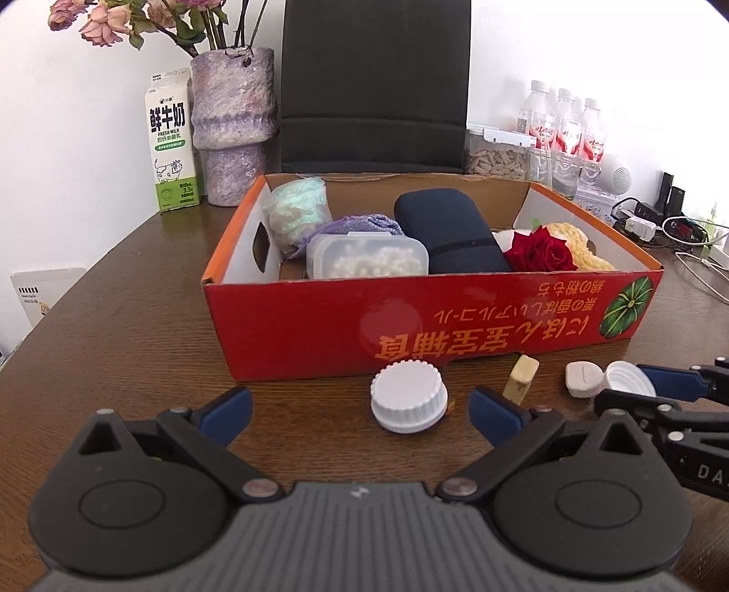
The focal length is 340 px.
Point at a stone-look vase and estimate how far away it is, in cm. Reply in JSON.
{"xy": [233, 109], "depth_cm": 38.7}
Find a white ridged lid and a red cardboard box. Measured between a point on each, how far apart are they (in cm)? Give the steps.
White ridged lid: pixel (408, 393), depth ~ 16.7 cm
Red cardboard box: pixel (279, 323), depth ~ 17.1 cm
Offset in the image plane ~ 7.5 cm
Depth offset = 17.1 - 16.7 = 0.4 cm
Total distance = sqrt(offset in the image plane**2 + depth offset**2) = sqrt(7.5**2 + 0.4**2) = 7.5 cm
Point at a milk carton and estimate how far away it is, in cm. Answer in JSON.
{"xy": [176, 159], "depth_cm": 44.6}
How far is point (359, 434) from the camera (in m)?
0.171
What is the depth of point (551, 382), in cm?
19.8
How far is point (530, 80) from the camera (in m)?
0.454
